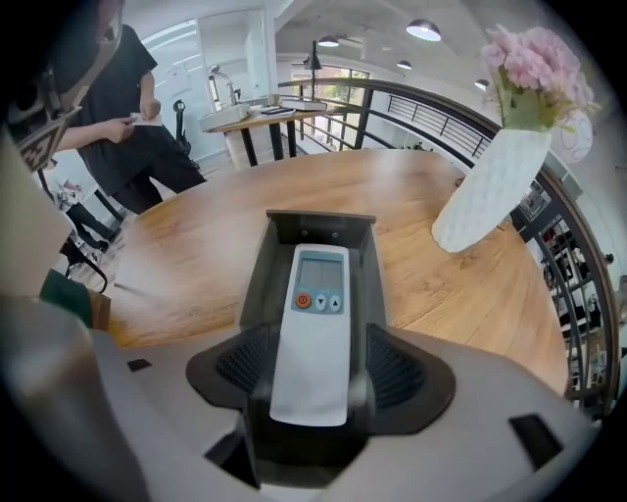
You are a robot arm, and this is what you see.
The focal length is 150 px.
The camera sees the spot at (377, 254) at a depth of 124 millimetres.
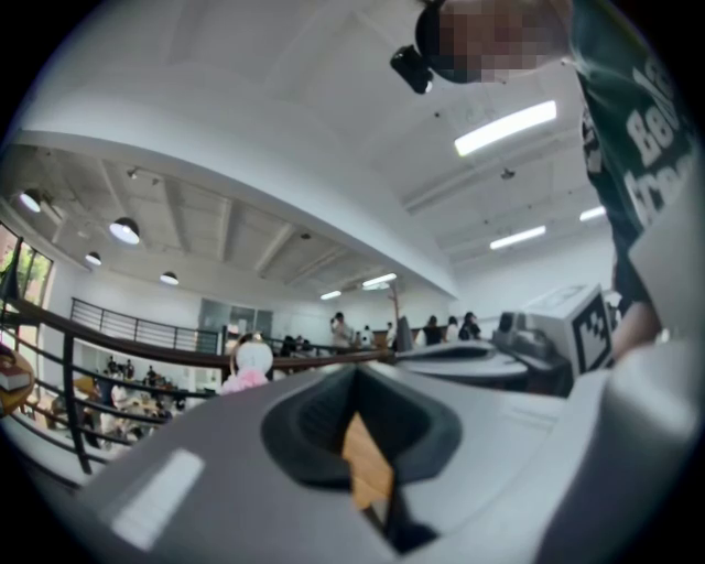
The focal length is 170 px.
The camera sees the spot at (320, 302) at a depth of 7008 millimetres.
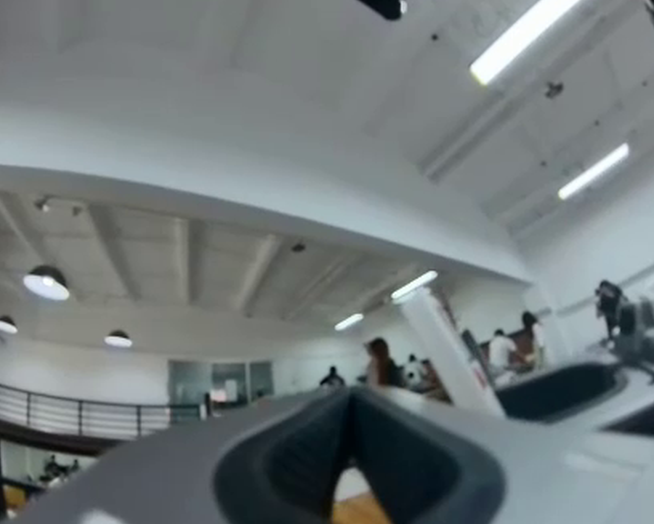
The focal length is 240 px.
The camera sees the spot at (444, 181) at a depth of 3215 millimetres.
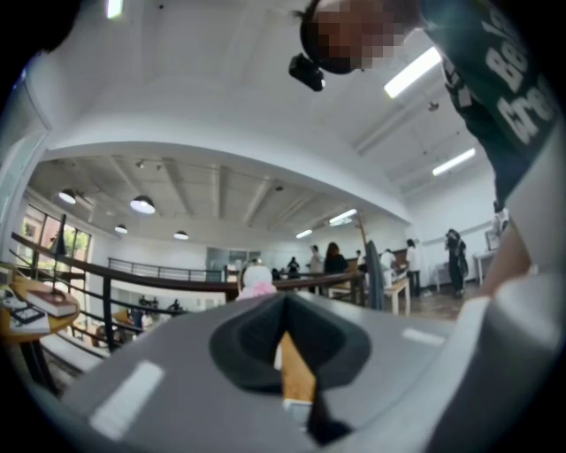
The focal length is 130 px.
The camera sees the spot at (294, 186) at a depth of 3938 millimetres.
